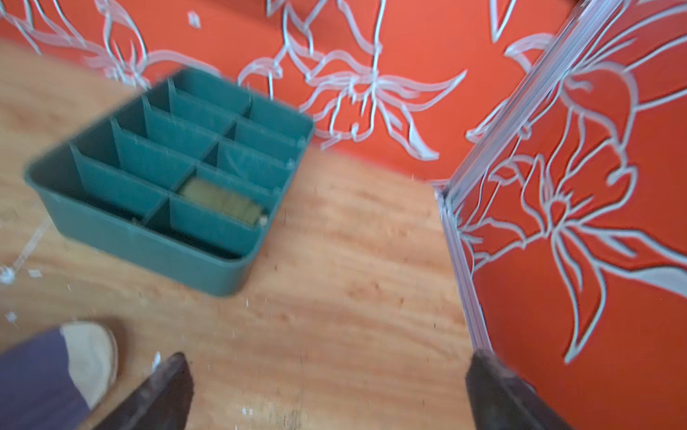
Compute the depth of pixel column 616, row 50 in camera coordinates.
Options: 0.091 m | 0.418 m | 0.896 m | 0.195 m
0.418 m
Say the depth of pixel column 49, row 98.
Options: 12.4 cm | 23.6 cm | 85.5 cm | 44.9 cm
44.9 cm
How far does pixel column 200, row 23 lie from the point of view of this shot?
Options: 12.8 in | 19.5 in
19.5 in
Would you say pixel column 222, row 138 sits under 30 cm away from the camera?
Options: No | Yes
No
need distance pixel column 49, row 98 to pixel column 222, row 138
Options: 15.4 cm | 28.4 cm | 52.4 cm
28.4 cm
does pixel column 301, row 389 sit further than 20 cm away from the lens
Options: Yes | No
Yes
